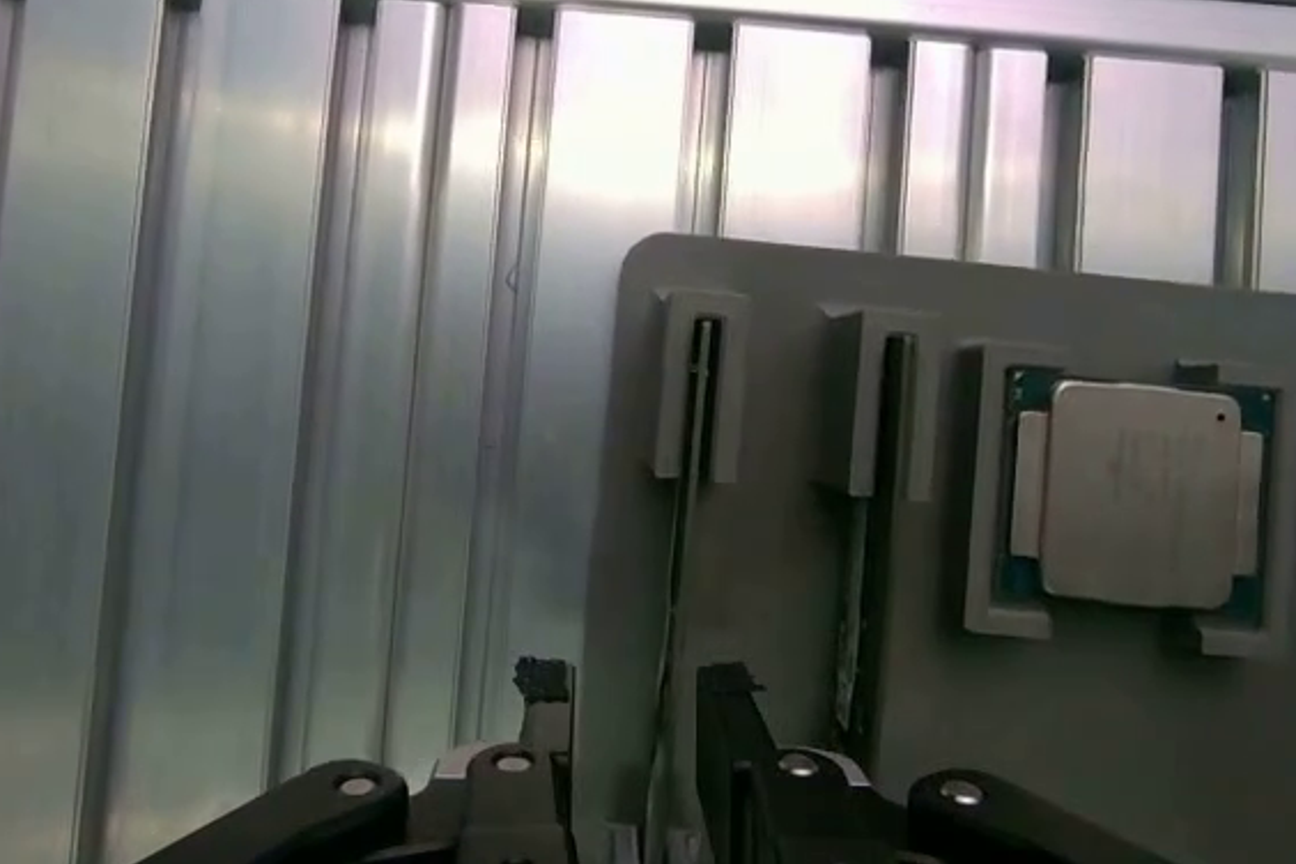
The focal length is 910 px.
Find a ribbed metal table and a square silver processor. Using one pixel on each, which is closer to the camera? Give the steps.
Ribbed metal table: at (198, 359), depth ~ 20.0 cm
Square silver processor: at (1134, 490), depth ~ 17.5 cm
Comparison: 17.5 < 20.0
Closer: square silver processor
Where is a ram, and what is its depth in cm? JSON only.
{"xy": [683, 543], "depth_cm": 18.6}
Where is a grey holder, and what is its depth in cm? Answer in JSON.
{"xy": [1090, 747], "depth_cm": 18.6}
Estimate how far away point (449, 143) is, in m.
0.202
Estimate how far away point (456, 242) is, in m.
0.201
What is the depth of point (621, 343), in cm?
19.3
